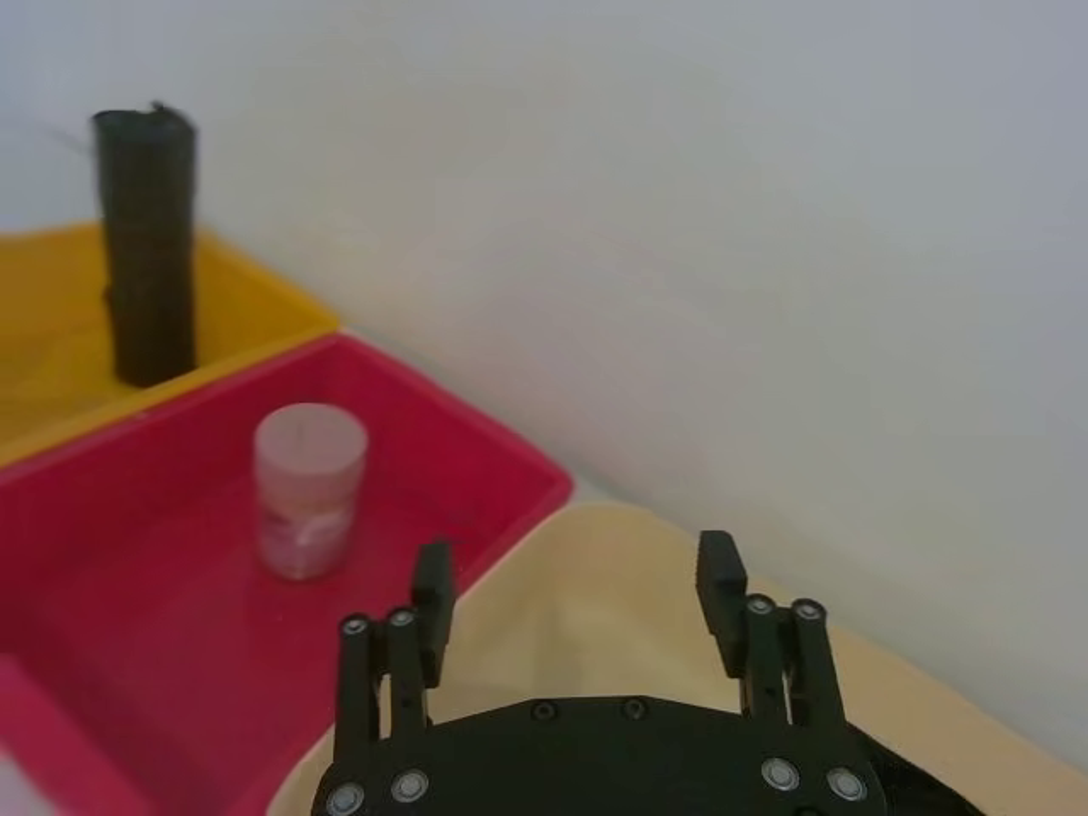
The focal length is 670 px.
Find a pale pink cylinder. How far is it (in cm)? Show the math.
Position in the image: (308, 442)
Edges: (311, 403), (311, 577)
Span in pixels = 577 - 403 = 174 px
Real span ≈ 8.8 cm
Distance from the camera = focal length * real span / span in pixels = 670 * 8.8 / 174 = 33.9 cm
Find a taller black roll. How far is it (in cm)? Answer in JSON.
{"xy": [145, 148], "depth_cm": 33.4}
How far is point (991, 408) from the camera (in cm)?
33.9
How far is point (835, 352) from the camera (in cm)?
36.7
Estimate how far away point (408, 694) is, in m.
0.129
